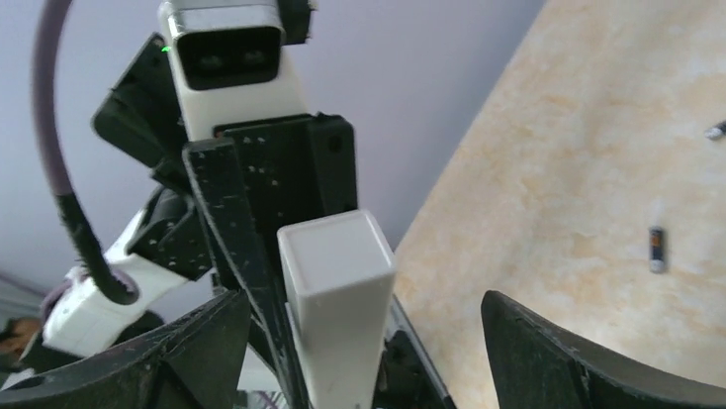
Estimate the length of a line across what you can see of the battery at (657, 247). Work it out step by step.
True span ≈ 4.2 cm
Edge pixels: (657, 227), (657, 272)
Span in the image = 272 - 227 = 45 px
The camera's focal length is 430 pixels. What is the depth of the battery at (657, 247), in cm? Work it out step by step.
Depth = focal length * true span / span in the image = 430 * 4.2 / 45 = 40.1 cm
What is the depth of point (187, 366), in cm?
10.0
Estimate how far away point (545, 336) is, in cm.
10.0
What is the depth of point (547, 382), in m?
0.09
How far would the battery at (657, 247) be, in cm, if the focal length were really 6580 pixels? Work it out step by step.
Depth = focal length * true span / span in the image = 6580 * 4.2 / 45 = 614.1 cm
